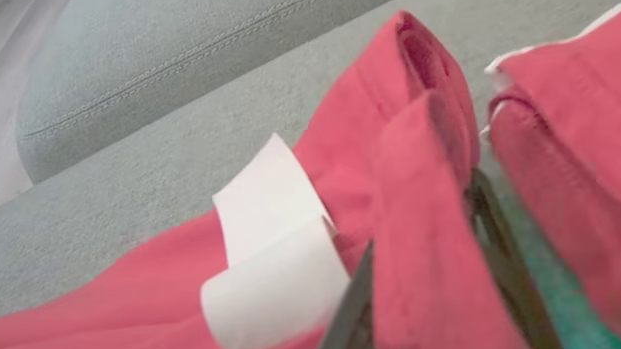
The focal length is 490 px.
The distance between the camera and the surface at [525, 148] comes out to 0.115 meters.
The distance between the camera and the surface at [308, 77] comes out to 0.247 meters.
The distance between the camera and the surface at [217, 57] comes out to 0.430 meters.
The distance between the camera and the surface at [610, 93] comes out to 0.101 meters.
The distance between the camera and the surface at [153, 213] comes out to 0.225 meters.
The distance between the camera and the surface at [28, 238] comes out to 0.273 meters.
Straight-line distance, the surface at [217, 57] to the surface at [28, 238]: 0.209 meters.
The direct distance between the surface at [308, 77] and the surface at [61, 88] works out to 0.315 meters.
